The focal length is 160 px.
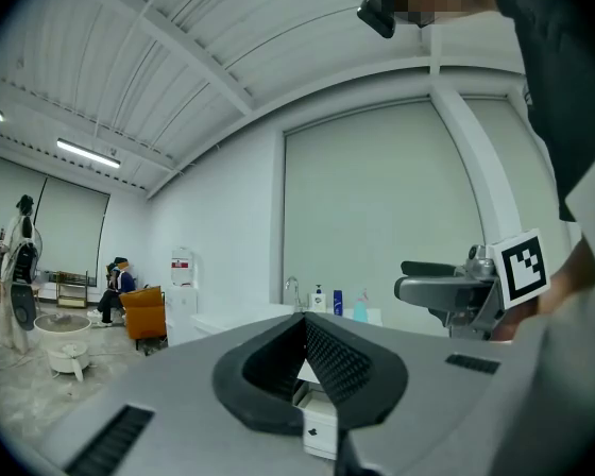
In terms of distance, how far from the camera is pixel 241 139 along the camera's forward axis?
1648 millimetres

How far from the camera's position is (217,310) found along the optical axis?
1379 mm

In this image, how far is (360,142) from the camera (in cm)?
115.9

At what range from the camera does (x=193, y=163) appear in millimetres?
2165

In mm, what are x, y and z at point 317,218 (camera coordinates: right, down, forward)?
(155, -155, 1244)

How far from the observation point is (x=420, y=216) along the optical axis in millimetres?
901

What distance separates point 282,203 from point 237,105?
111.5cm

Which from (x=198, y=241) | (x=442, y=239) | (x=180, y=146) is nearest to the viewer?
(x=442, y=239)

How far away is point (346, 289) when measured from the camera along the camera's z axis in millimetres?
1060

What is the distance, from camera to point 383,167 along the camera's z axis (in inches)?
41.55

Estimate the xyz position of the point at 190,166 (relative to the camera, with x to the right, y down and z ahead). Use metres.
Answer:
(-1.775, -1.169, 2.224)

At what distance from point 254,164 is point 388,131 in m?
1.25

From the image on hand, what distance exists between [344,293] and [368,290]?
0.16 metres

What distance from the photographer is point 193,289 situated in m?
1.53

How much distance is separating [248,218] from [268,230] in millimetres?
261

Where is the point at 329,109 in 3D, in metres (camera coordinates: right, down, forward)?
(0.304, -1.207, 1.236)

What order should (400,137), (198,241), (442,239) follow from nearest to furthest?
(442,239)
(400,137)
(198,241)

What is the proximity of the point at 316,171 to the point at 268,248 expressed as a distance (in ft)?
2.51

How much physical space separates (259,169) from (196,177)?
131.3 cm

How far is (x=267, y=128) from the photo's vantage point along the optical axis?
58.03 inches

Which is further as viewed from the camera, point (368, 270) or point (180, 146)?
point (180, 146)

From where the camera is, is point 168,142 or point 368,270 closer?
point 368,270

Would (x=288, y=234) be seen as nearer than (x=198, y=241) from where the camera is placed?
Yes
